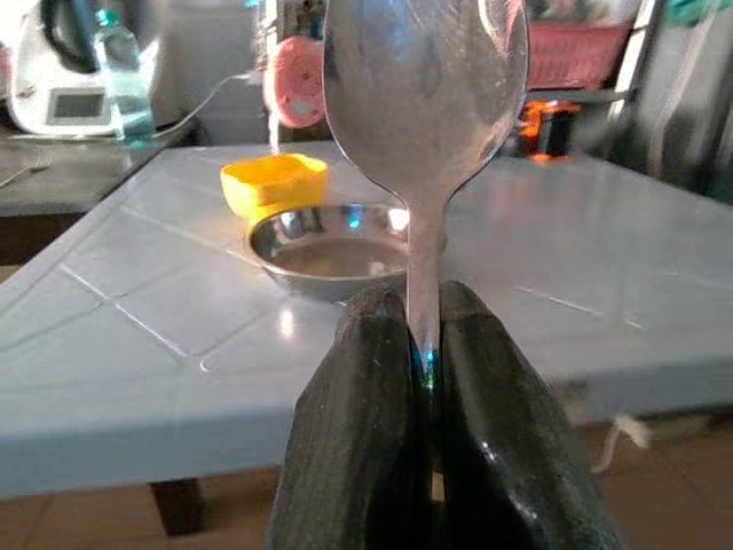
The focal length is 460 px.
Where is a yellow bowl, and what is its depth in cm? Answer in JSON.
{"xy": [268, 186], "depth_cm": 40.9}
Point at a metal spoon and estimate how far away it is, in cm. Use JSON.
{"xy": [426, 75], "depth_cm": 10.9}
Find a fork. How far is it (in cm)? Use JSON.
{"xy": [44, 159], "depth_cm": 79.0}
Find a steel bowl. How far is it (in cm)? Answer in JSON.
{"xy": [326, 251], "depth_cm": 40.1}
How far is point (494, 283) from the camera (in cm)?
37.2
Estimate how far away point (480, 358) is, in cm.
6.8
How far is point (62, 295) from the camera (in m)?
0.351
